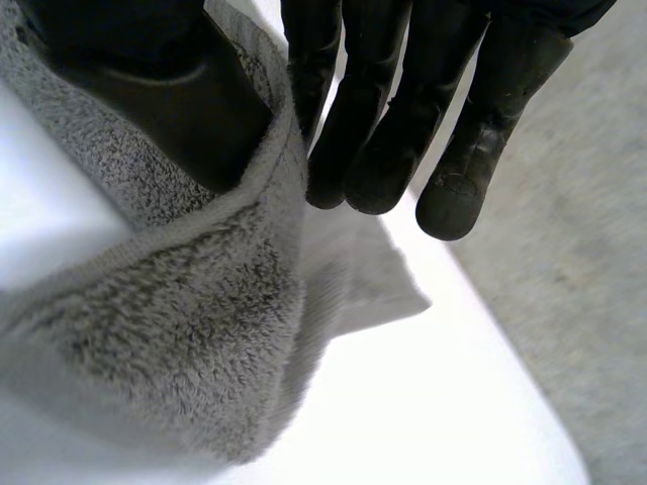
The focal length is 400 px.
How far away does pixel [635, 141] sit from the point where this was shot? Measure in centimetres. Roughly 47.2 centimetres.
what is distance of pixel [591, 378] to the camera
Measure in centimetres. Looks like 53.3 centimetres.
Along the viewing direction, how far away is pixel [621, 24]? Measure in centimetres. Maybe 46.2 centimetres.
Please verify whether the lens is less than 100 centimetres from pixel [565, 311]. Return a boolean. true
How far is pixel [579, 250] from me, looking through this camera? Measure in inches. The depth is 20.4 inches.
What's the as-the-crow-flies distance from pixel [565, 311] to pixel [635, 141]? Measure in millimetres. Just about 229 millimetres.
